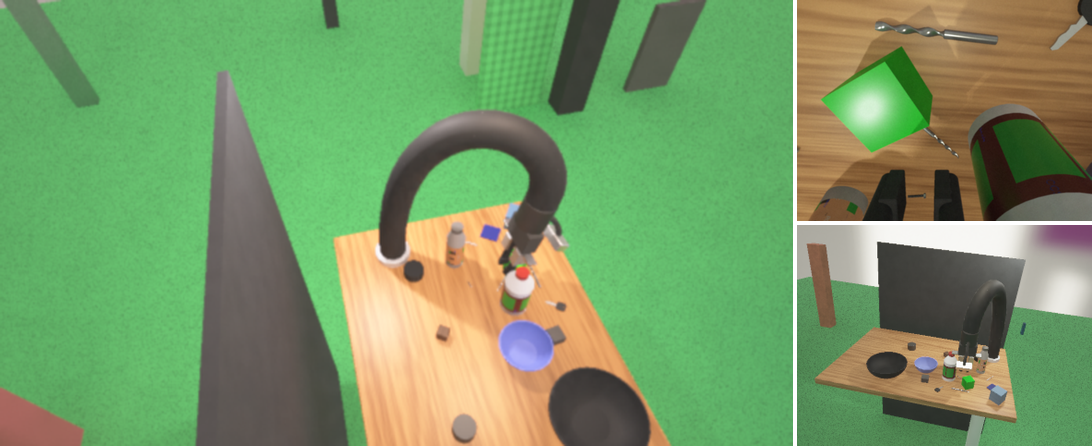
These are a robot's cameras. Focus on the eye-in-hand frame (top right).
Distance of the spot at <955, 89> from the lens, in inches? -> 5.7 in
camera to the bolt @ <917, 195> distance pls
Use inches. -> 7.9 in
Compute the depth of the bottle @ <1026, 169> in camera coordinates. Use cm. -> 9.3 cm
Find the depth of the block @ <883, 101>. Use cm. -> 10.2 cm
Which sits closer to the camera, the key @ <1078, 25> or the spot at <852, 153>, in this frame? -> The key @ <1078, 25>
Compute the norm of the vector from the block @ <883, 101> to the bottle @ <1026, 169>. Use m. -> 0.082 m
